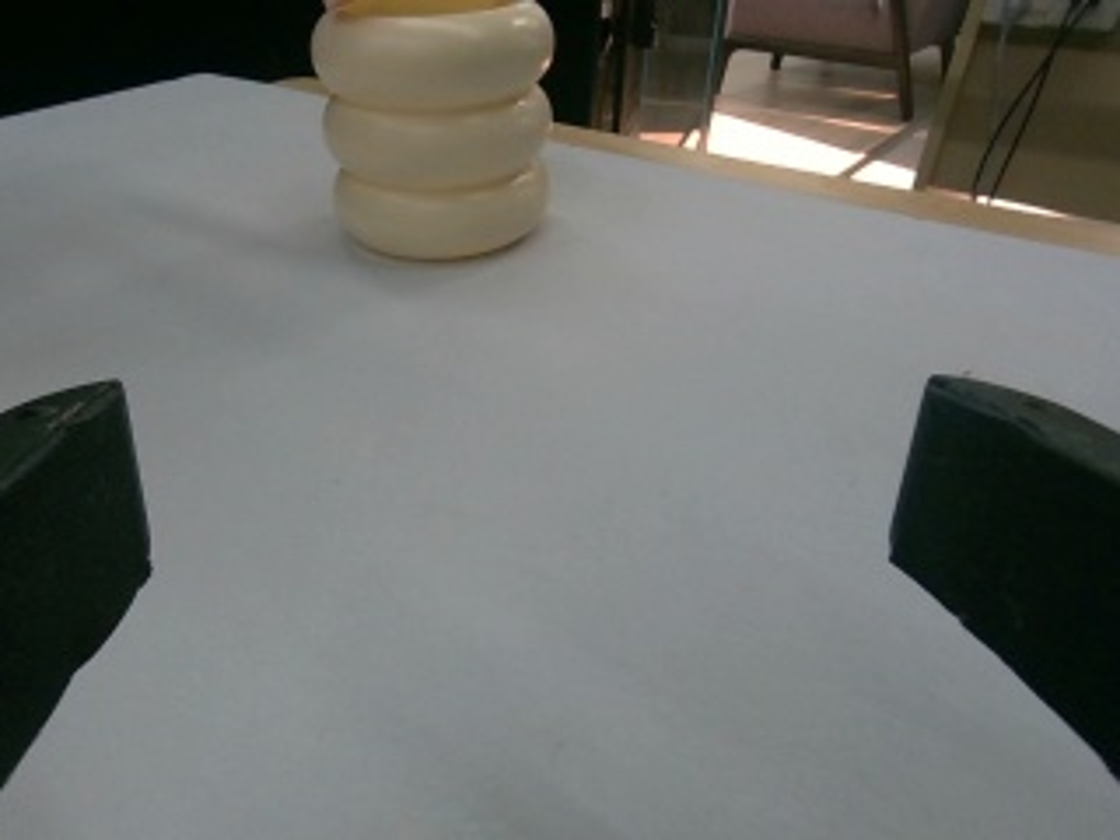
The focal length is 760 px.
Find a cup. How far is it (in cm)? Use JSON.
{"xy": [435, 131], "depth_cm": 31.0}
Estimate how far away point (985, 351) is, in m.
0.265
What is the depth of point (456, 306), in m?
0.309
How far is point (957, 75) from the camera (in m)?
1.273
